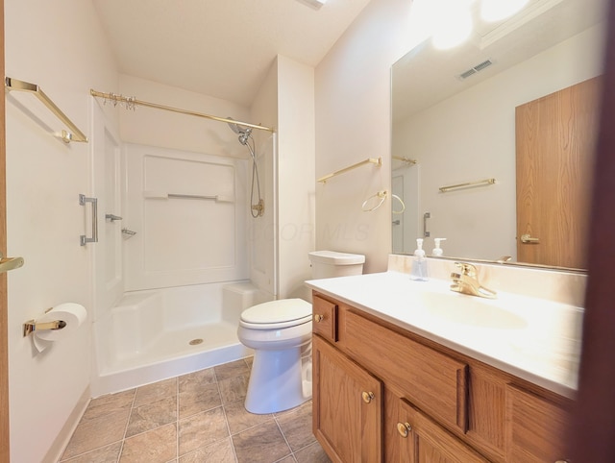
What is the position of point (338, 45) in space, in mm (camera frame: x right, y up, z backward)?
(218, 1296, -1581)

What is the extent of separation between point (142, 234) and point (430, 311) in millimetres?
2299

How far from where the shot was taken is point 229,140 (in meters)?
2.37

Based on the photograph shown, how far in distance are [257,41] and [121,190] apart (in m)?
1.61

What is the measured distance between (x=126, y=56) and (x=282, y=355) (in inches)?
97.0

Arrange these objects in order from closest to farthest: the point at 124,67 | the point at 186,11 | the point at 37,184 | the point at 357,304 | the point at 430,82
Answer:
the point at 357,304 → the point at 37,184 → the point at 430,82 → the point at 186,11 → the point at 124,67

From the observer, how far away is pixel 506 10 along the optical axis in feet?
2.59

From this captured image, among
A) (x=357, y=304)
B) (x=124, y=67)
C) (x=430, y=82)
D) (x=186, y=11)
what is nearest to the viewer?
(x=357, y=304)

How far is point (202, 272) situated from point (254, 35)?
201 centimetres

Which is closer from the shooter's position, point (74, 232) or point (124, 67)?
point (74, 232)

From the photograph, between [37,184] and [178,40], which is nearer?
[37,184]

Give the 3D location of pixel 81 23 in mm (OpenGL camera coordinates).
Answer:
(-1205, 1108, -1208)

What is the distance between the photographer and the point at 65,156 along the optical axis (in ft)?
3.41

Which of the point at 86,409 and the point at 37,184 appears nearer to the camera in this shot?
the point at 37,184

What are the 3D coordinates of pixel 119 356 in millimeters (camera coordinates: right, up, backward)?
(-1297, -866, -1566)

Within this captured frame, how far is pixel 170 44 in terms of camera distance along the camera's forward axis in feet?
5.44

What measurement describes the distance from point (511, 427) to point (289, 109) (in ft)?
6.40

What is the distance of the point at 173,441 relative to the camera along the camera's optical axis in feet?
3.34

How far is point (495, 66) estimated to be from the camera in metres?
0.81

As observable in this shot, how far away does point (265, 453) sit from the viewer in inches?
38.0

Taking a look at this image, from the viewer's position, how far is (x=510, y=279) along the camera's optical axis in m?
0.75

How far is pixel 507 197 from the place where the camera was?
78 centimetres

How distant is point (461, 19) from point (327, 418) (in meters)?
1.65
